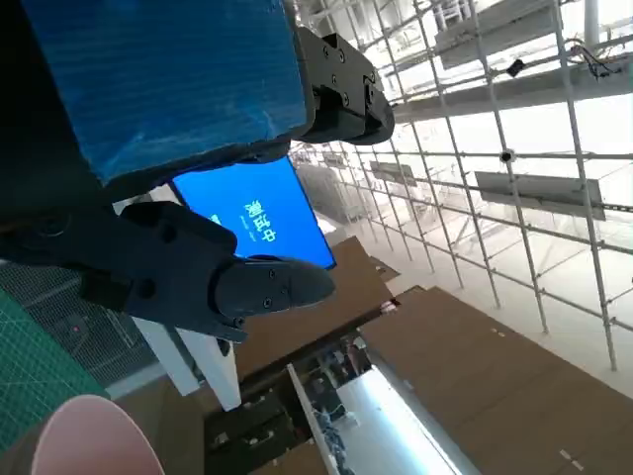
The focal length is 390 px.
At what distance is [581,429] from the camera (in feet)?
6.60

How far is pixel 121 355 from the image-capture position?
138.8 cm

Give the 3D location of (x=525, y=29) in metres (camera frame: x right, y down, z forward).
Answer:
(1.323, -1.325, 2.412)

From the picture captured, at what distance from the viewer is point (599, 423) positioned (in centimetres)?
201.8

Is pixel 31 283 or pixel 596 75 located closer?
pixel 31 283

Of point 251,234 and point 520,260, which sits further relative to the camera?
point 520,260

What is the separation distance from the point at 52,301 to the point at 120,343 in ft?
0.86

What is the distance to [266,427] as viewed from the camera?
9.842 feet

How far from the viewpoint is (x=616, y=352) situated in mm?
2625

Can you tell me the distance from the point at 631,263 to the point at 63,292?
3348mm

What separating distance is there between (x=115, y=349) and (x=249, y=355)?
197.2cm

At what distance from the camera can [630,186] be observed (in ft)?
8.13

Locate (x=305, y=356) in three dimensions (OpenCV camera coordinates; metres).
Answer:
(-0.087, 1.008, 3.350)

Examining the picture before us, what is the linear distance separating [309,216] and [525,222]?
290.3 cm

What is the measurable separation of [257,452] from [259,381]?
61.5 cm

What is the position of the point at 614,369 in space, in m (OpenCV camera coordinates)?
(1.987, 0.859, 2.548)

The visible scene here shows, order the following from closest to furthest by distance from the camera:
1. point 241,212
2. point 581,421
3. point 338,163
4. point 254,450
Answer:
1. point 241,212
2. point 581,421
3. point 254,450
4. point 338,163

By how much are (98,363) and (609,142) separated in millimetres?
3048

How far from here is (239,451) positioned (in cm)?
287.6

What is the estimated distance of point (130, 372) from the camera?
141.7cm

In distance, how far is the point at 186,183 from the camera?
1034 millimetres

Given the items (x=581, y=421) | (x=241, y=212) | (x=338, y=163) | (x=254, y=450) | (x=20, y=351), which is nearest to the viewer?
(x=20, y=351)
